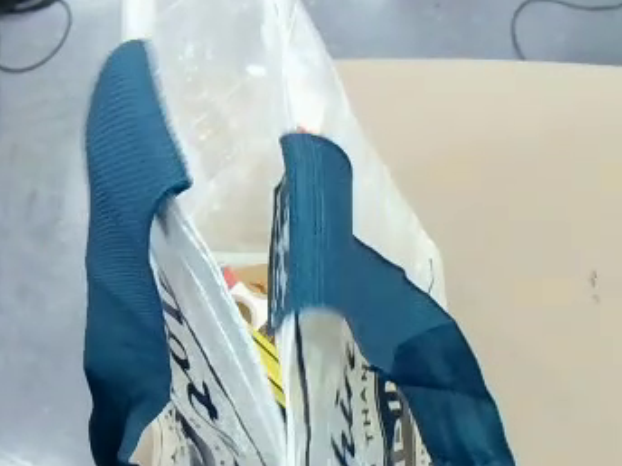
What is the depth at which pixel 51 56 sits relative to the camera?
159.9 centimetres

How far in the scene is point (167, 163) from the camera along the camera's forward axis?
4.92 inches

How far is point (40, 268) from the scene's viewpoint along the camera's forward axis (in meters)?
1.413

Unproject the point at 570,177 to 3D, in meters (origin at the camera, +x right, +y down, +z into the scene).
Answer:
(0.188, -0.044, 0.452)

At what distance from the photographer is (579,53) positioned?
1519mm

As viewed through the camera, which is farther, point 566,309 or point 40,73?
point 40,73

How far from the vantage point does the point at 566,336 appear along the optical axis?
1.359 feet

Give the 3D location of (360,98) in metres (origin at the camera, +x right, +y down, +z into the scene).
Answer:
(0.036, -0.098, 0.467)

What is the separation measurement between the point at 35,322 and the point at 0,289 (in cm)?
12.6

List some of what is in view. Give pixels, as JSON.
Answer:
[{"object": "gathered blue straps", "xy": [136, 235]}]

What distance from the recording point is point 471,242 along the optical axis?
43.4 cm

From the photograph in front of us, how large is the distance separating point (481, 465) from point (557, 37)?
1.608 m

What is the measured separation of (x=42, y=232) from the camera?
1440 mm

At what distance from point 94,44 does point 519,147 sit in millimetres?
1414

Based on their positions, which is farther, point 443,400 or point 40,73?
point 40,73

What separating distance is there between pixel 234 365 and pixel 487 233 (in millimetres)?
339

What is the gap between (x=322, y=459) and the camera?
0.128 meters
